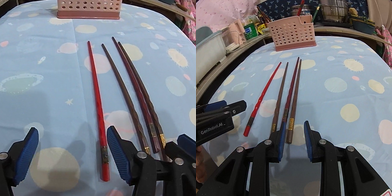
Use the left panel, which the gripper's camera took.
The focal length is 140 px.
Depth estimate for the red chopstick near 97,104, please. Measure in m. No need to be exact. 0.18 m
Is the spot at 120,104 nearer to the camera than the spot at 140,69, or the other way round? The spot at 120,104
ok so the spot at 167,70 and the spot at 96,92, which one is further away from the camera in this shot The spot at 167,70
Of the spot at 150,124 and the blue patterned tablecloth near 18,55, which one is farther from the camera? The blue patterned tablecloth near 18,55
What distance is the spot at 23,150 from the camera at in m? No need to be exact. 0.08 m
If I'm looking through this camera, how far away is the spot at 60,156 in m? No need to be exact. 0.13 m
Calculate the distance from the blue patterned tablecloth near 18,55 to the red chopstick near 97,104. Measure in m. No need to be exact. 0.17 m
